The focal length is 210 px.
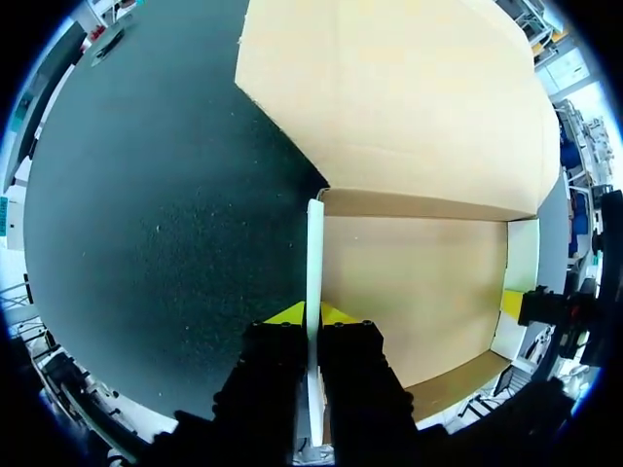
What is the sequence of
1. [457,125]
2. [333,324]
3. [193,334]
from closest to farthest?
1. [333,324]
2. [193,334]
3. [457,125]

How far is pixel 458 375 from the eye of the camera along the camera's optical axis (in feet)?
0.358

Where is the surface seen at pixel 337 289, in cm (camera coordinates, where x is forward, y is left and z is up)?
(11.1, -1.3, -3.4)

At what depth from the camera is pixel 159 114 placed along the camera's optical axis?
103 mm

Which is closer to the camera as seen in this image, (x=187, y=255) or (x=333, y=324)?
(x=333, y=324)

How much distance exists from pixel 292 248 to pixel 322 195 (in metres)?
0.033

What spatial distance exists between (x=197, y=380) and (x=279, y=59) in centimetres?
24.4

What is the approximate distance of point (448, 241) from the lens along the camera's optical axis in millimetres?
119

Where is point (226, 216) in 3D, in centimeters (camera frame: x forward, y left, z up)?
(10.7, 4.8, 0.7)

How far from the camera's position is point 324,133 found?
114 millimetres

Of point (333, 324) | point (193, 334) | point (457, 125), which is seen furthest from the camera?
point (457, 125)

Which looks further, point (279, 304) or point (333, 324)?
point (279, 304)

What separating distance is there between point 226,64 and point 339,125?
0.343 ft

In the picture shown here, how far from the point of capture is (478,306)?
0.403 feet

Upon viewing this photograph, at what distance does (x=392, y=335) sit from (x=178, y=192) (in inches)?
6.31

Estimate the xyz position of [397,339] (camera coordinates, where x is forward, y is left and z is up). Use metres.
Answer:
(0.112, -0.055, -0.072)

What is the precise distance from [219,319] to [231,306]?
0.012 m

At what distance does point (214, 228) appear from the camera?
0.348ft

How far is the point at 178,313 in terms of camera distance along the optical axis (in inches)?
3.95

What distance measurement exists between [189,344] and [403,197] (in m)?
0.165

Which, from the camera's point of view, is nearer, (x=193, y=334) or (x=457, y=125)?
(x=193, y=334)

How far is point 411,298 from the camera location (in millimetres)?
114

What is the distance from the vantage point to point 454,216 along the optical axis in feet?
0.395
